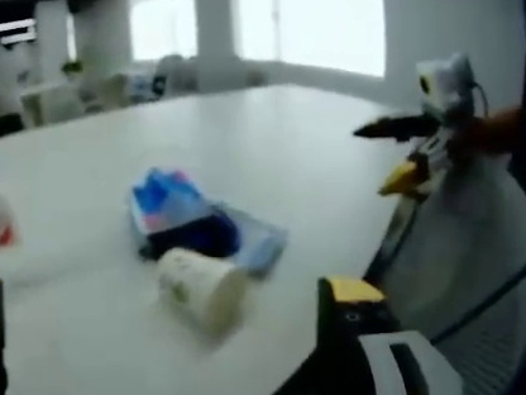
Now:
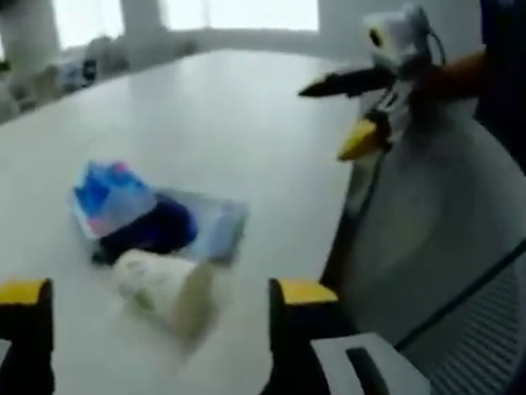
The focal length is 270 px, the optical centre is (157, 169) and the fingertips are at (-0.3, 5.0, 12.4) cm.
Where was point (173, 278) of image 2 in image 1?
[212, 277]
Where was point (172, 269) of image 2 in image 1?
[213, 268]
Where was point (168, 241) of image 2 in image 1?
[213, 248]
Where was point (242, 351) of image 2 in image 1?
[264, 351]
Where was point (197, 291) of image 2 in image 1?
[231, 294]
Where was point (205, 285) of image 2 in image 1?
[238, 293]
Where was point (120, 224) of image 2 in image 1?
[174, 224]
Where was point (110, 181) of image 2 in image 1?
[170, 186]
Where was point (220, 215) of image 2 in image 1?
[264, 236]
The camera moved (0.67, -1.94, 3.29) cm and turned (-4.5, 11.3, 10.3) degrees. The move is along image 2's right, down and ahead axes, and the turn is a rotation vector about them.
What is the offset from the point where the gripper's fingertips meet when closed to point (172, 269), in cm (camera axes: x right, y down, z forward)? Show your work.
Same point in image 1: (213, 268)
Lens distortion: small
Corrected for the turn = (213, 268) rotated by (4.5, -11.3, -10.3) degrees = (173, 236)
Disparity in y = 236 - 269 = -33 px
Pixels from centre = 236 - 169 = 67 px
Depth = (focal length * move down - pixels from centre * move ahead) / disparity = (270 * (-1.94) - 67 * 3.29) / (-33) = (-523.8 - 220.43) / (-33) = -744.23 / (-33) = 22.6 cm
Right of the camera ≈ 1.3 cm
Down from the camera ≈ 8.7 cm
Offset = (right, down, depth) - fingertips = (1.3, 8.7, 22.6) - (-0.3, 5.0, 12.4) = (1.6, 3.7, 10.2) cm
Would closing now pinch that exact spot? no
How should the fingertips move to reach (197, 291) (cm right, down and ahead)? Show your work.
Same point in image 1: (231, 294)
Lens distortion: significant, but it mostly cancels in the depth
Corrected for the turn = (231, 294) rotated by (4.5, -11.3, -10.3) degrees = (193, 255)
Disparity in y = 255 - 291 = -36 px
Pixels from centre = 255 - 169 = 86 px
Depth = (focal length * move down - pixels from centre * move ahead) / disparity = (270 * (-1.94) - 86 * 3.29) / (-36) = (-523.8 - 282.94) / (-36) = -806.74 / (-36) = 22.4 cm
Right of the camera ≈ 3.6 cm
Down from the camera ≈ 11.0 cm
Offset = (right, down, depth) - fingertips = (3.6, 11.0, 22.4) - (-0.3, 5.0, 12.4) = (3.9, 6.0, 10.0) cm
Would closing now pinch that exact spot? no
